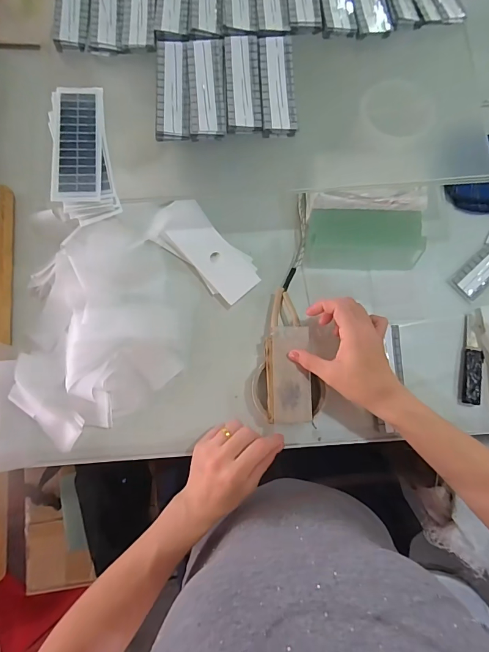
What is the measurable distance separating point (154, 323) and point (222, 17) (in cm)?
39.2

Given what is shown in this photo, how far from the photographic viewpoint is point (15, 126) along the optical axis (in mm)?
585

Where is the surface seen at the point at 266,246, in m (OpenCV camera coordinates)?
(0.031, -0.112, 0.513)

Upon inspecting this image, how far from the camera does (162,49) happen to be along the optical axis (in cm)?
45.0

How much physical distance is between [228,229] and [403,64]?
0.299 meters

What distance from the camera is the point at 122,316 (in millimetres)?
458

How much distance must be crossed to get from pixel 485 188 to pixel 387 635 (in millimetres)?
538

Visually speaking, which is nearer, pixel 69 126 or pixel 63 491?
pixel 69 126

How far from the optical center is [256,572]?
28.0 centimetres

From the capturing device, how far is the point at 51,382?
43.9 cm

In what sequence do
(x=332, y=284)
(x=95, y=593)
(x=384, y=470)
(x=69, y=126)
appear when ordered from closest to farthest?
(x=95, y=593) → (x=69, y=126) → (x=332, y=284) → (x=384, y=470)

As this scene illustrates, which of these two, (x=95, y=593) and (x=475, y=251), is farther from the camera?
(x=475, y=251)

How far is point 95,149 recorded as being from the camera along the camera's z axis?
1.355 ft

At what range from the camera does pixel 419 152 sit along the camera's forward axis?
17.90 inches

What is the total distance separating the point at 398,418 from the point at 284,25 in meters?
0.486

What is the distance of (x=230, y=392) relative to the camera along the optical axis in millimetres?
475

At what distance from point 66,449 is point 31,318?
0.589ft

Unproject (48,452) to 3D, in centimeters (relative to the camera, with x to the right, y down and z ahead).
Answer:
(-24.4, 15.7, 45.6)

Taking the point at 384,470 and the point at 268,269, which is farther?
the point at 384,470

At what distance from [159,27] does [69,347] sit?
16.30 inches

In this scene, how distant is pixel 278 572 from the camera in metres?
0.281

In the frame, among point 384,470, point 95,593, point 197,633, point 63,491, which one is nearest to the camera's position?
point 197,633

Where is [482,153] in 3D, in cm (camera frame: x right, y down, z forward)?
(28.8, -20.8, 44.3)
